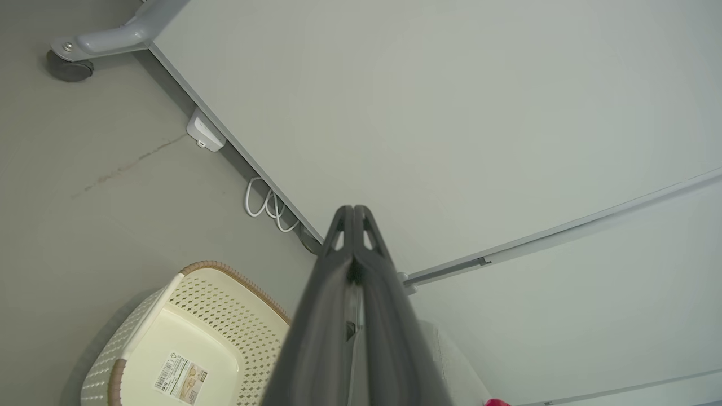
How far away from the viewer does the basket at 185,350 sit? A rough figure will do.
Roughly 18 inches.
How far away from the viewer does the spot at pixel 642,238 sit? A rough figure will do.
Roughly 30 inches.
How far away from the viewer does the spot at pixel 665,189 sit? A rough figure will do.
Roughly 27 inches.
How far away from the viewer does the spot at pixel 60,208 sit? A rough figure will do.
Roughly 16 inches.
